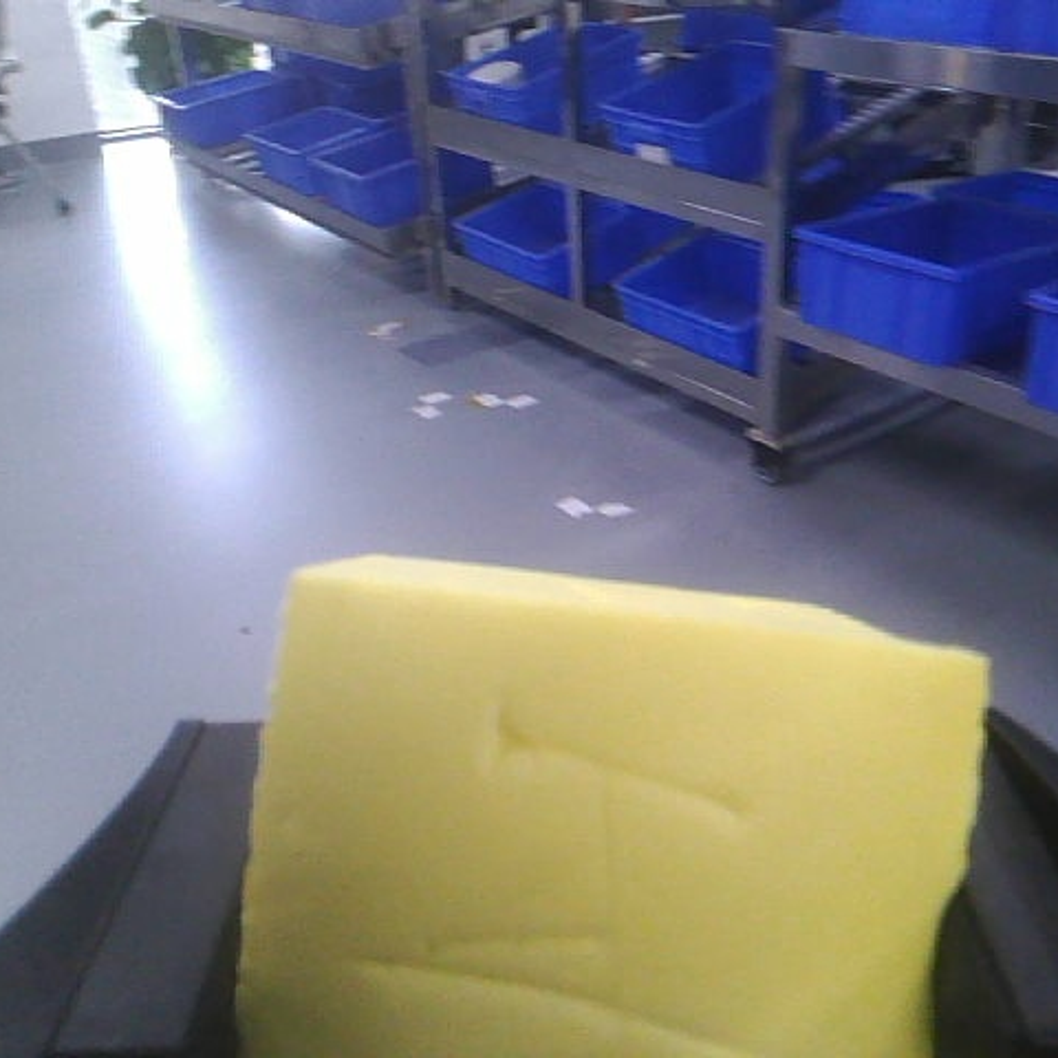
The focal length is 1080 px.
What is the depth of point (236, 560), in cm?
205.0
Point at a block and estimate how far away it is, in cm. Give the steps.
Pixel: (613, 816)
Endpoints: (255, 800), (966, 868)
Span in the image = √((966 - 255)² + (868 - 800)²) = 714 px
Physical span ≈ 5.9 cm
Depth = focal length × physical span / span in the image = 1080 × 5.9 / 714 = 8.9 cm
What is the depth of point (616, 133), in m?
2.369
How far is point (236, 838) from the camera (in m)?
0.092
